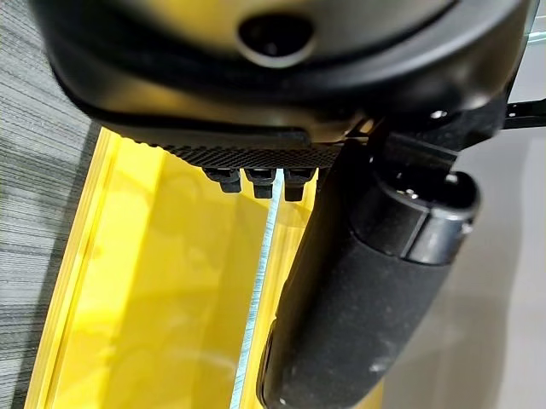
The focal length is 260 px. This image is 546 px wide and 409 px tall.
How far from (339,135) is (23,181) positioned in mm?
650

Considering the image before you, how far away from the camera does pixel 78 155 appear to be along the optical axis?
543 mm

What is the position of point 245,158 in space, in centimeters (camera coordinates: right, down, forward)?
(-1.4, -2.0, 9.1)

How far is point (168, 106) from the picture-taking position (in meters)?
0.05

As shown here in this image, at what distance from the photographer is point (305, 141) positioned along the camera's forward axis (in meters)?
0.06

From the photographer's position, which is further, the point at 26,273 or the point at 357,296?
the point at 26,273

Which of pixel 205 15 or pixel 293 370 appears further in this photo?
pixel 293 370

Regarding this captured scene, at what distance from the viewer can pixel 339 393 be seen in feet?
0.28

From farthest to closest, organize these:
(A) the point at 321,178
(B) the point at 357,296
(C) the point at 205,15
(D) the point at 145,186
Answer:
(D) the point at 145,186, (A) the point at 321,178, (B) the point at 357,296, (C) the point at 205,15

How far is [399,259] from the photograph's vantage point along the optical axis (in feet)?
0.20

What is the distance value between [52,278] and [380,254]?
0.69 m

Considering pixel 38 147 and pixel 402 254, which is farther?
pixel 38 147

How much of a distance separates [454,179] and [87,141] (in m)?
0.69

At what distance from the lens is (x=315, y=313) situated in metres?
0.07

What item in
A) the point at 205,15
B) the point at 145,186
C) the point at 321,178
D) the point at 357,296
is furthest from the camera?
the point at 145,186

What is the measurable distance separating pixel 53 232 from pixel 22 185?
0.335 ft

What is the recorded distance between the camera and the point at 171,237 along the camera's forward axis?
506 millimetres

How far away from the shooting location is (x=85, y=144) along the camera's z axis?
0.55 m

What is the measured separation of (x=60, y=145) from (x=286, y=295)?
2.113 feet

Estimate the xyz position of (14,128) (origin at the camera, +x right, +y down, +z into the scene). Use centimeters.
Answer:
(-48.8, -15.5, 45.8)

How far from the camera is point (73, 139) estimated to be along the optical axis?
535 mm

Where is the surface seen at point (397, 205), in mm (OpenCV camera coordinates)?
(24, -2, 55)
